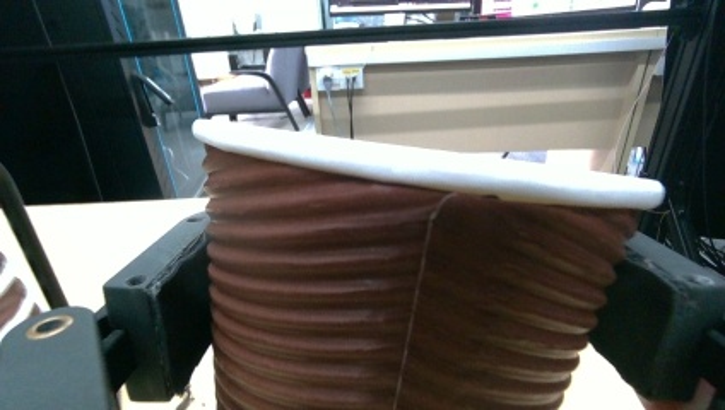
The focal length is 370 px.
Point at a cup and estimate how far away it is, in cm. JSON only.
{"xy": [411, 282], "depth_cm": 5.7}
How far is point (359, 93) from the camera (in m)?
1.36
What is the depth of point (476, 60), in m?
1.30
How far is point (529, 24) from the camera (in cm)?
92.2
